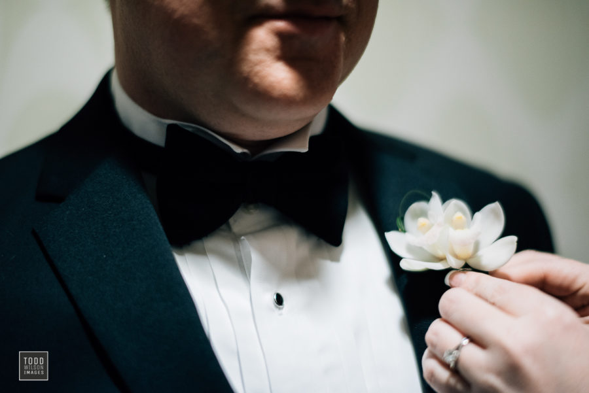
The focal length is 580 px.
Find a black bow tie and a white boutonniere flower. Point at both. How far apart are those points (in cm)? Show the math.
Black bow tie: pixel (250, 181), depth ≈ 34.4 cm
White boutonniere flower: pixel (451, 236), depth ≈ 32.1 cm
Difference across the image ≈ 11.8 cm
Depth difference = 34.4 - 32.1 = 2.3 cm
Distance = √(difference across the image² + depth difference²) = √(11.8² + 2.3²) = 12.0 cm
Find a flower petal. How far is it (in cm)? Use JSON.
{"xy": [407, 247], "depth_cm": 34.2}
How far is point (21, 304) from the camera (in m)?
0.30
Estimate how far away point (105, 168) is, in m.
0.33
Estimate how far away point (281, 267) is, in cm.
34.5
